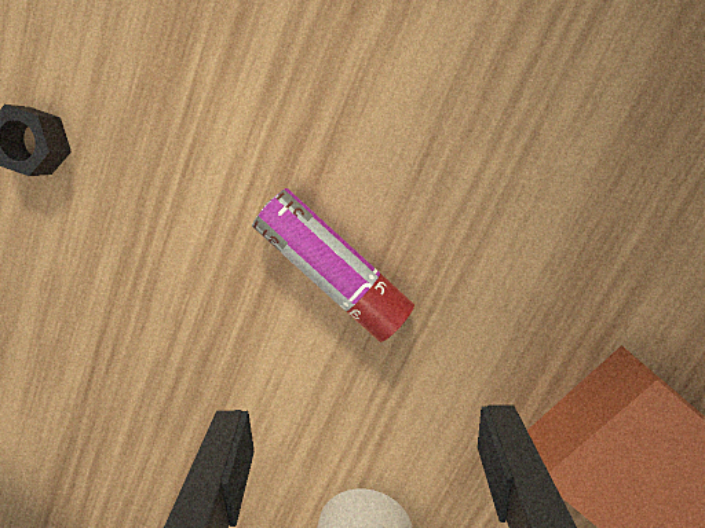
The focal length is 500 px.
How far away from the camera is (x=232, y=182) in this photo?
21.0cm

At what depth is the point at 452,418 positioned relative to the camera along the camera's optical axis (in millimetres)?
221

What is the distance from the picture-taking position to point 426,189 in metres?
0.20

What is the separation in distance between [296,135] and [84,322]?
0.444 feet

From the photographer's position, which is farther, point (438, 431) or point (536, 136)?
point (438, 431)

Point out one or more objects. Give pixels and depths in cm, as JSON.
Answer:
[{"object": "block", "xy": [625, 448], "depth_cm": 18.0}, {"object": "battery", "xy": [333, 264], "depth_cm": 19.1}, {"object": "nut", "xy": [46, 139], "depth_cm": 20.3}]

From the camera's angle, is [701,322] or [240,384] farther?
[240,384]

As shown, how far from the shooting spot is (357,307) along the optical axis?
19.4 centimetres

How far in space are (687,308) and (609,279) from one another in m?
0.03

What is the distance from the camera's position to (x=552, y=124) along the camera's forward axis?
7.41 inches

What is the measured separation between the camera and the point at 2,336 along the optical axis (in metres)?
0.24

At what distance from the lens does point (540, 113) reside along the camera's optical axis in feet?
0.62

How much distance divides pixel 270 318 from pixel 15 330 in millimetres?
129

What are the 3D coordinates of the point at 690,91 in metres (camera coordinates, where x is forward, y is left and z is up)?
(0.180, -0.122, 0.062)

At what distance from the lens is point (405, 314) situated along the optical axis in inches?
7.64

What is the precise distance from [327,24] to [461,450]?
189mm

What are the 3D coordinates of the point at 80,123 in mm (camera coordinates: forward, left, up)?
(214, 117, 61)

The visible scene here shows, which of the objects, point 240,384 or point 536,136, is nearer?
point 536,136
